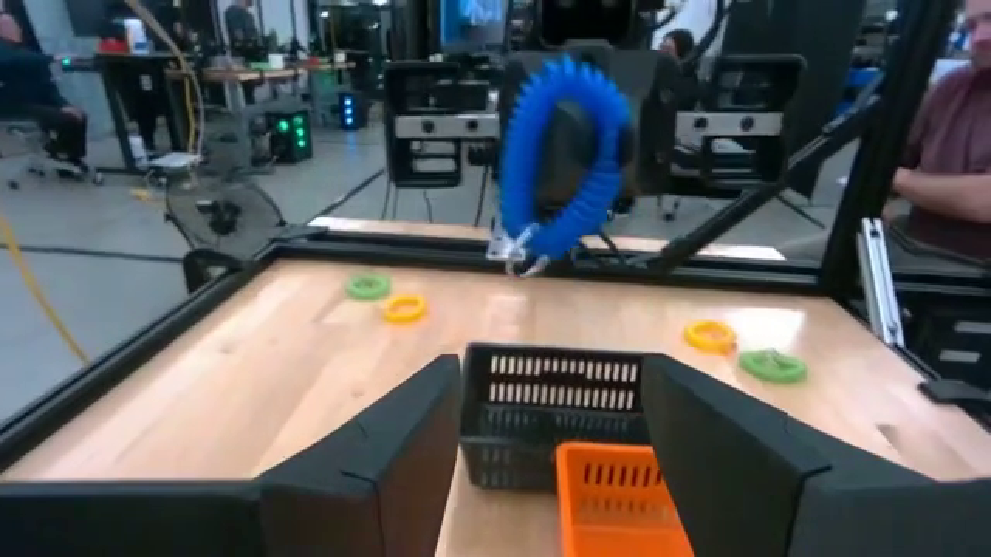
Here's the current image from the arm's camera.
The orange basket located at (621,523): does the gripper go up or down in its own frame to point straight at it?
down
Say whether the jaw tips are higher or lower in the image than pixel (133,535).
higher
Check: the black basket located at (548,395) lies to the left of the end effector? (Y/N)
N
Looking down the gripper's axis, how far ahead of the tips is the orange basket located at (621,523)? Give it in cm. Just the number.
14.2
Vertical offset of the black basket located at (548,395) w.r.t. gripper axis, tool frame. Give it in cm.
16.8 down
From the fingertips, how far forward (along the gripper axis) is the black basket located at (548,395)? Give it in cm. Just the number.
25.4
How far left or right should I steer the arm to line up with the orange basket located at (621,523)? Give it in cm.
6.5 right
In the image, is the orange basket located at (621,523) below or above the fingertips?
below
